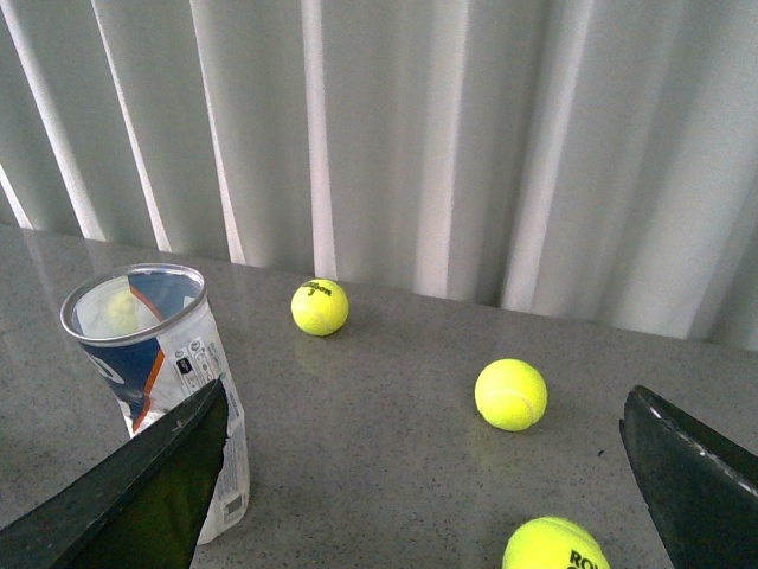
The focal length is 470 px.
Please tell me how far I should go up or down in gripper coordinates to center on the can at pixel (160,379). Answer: Down by 10.2 centimetres
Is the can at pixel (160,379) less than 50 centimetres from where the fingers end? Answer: Yep
